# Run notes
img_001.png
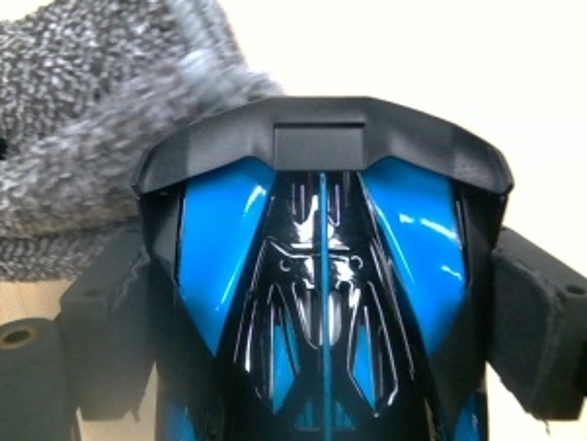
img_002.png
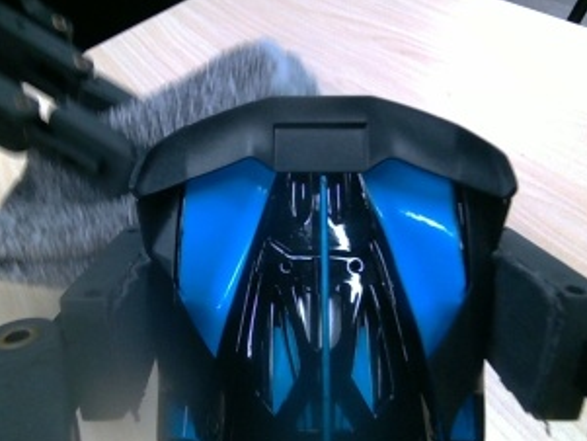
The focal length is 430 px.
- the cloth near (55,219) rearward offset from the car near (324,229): 0.07 meters.
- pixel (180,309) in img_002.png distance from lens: 0.07 meters.
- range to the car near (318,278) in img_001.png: 0.07 meters.
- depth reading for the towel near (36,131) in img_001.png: 0.09 meters.
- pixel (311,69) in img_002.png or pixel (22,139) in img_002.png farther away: Pixel (311,69) in img_002.png.
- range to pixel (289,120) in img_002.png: 0.07 meters.
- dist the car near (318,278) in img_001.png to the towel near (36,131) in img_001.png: 0.07 meters.
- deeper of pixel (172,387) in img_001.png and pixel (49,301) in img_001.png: Pixel (49,301) in img_001.png.
